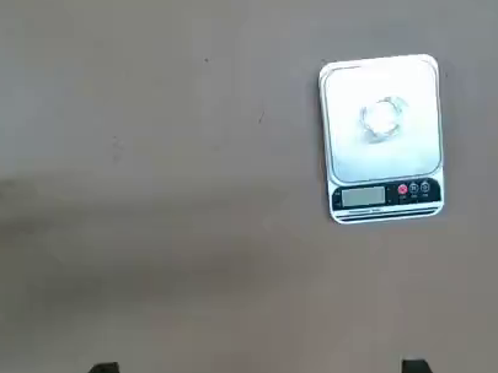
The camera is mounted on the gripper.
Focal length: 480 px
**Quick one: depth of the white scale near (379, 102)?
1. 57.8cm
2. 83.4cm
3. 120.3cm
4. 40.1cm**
1

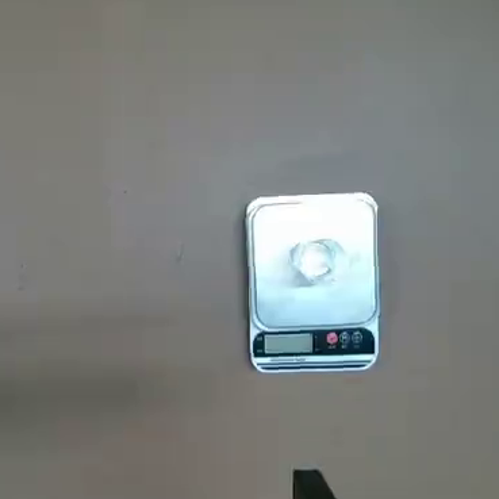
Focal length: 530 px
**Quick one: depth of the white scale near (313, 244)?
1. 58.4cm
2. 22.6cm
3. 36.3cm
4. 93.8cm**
1

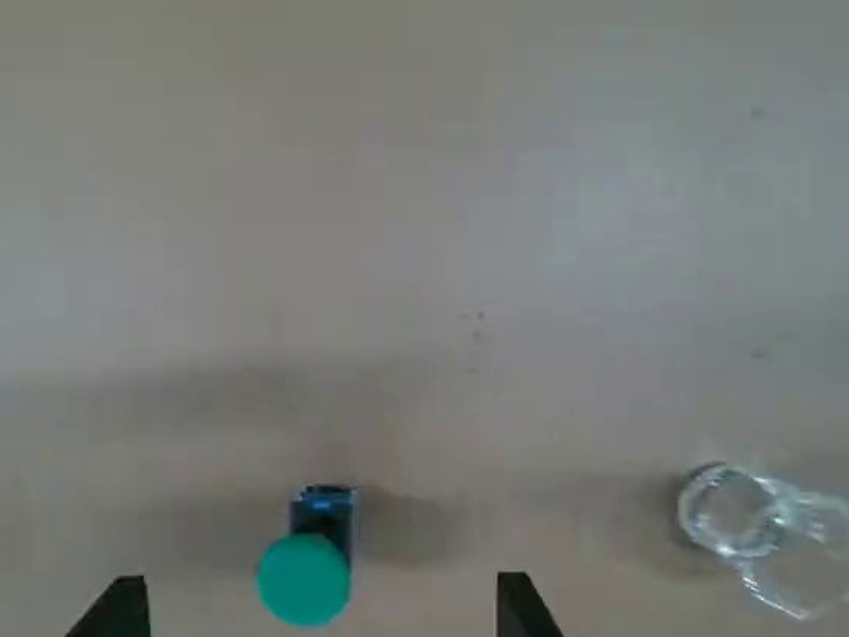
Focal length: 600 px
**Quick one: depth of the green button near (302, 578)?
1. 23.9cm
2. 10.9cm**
1

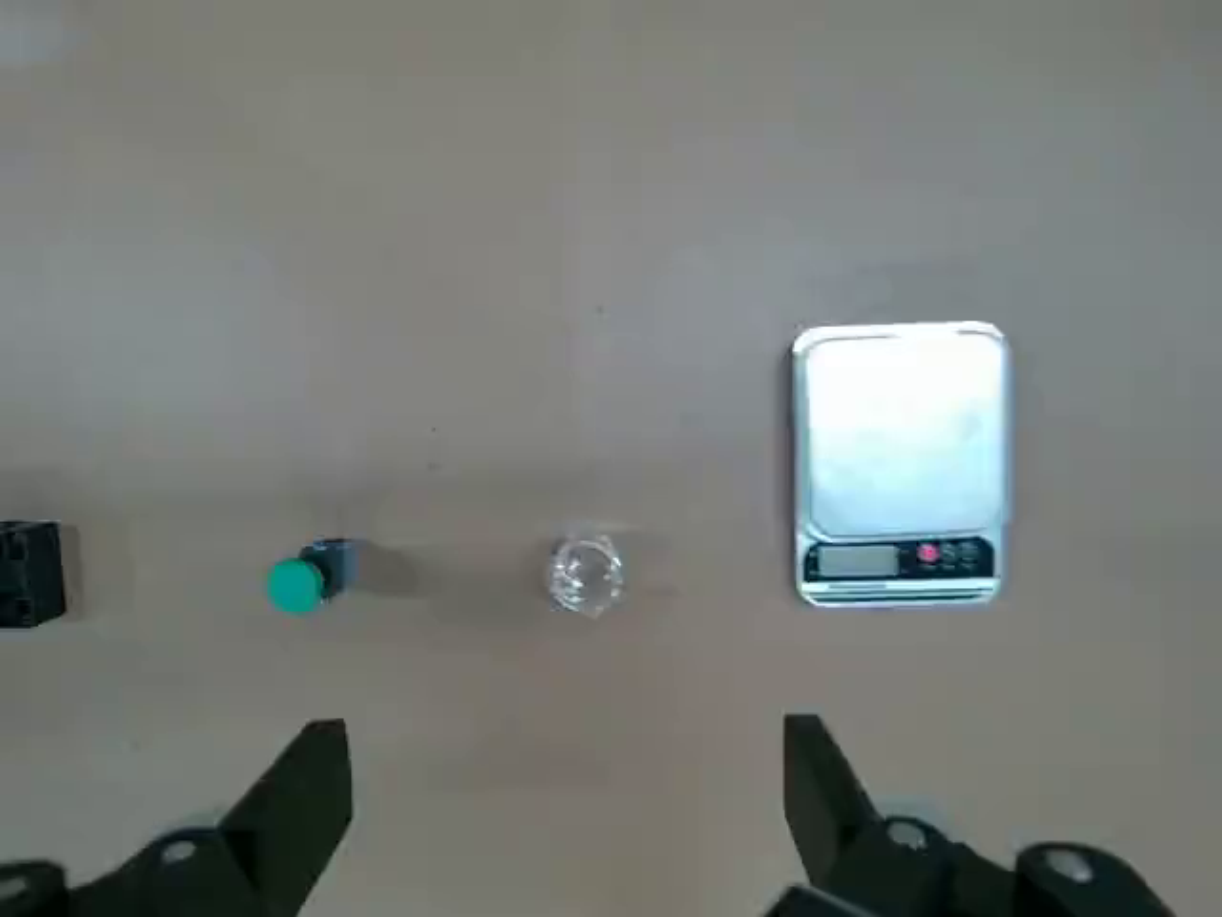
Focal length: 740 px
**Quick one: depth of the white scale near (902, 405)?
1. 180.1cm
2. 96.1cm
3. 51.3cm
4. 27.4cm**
3

